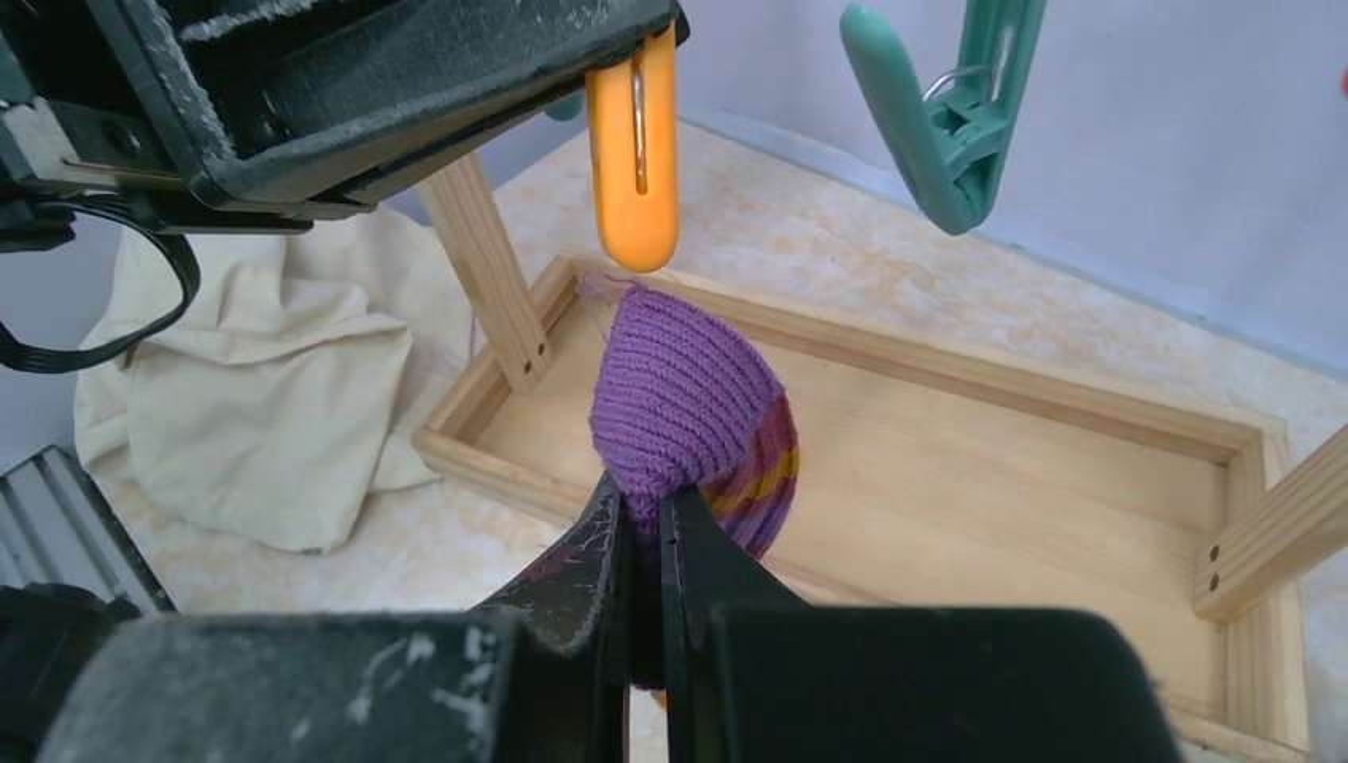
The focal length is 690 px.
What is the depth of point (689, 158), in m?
0.797
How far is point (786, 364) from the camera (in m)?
0.585
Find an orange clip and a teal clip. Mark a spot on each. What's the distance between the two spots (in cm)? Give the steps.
Orange clip: pixel (630, 88), depth ≈ 12.5 cm
Teal clip: pixel (948, 123), depth ≈ 12.3 cm
Offset in the image plane ≈ 5.8 cm
Depth offset = 12.5 - 12.3 = 0.2 cm
Straight-line distance = sqrt(offset in the image plane^2 + depth offset^2) = sqrt(5.8^2 + 0.2^2) = 5.8 cm
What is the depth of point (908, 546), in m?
0.476
